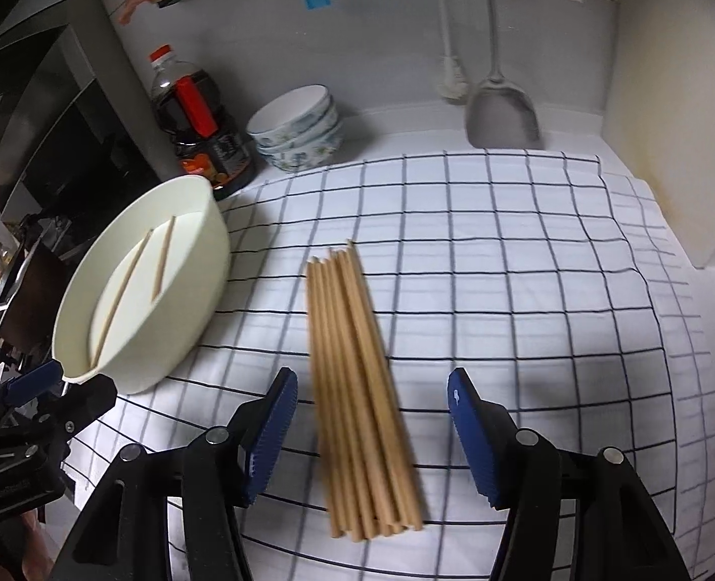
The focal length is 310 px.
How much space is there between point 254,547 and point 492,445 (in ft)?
0.665

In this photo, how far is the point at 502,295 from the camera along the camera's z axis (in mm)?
232

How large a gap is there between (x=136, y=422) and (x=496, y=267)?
383mm

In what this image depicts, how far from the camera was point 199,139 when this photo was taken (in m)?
0.351

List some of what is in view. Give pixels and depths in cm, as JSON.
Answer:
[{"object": "checked cloth", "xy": [523, 288], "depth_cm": 23.0}]

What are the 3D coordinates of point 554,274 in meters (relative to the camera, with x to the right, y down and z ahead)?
(0.167, -0.015, 0.227)

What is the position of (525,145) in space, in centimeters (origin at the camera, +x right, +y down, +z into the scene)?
(19.8, -17.7, 30.6)

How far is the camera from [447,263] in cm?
26.4

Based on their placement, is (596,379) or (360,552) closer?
(360,552)

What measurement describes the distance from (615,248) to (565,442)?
7.54 inches

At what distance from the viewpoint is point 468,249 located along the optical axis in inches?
10.51

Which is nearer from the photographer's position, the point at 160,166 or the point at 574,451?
the point at 574,451

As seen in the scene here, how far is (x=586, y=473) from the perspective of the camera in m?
0.056

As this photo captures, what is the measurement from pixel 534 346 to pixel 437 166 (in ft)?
0.716

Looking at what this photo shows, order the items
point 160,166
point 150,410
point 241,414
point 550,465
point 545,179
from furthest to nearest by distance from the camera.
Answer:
point 160,166
point 545,179
point 150,410
point 241,414
point 550,465

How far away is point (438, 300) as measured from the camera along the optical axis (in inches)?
9.64

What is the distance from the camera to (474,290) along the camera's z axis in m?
0.242

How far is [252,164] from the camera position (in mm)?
435
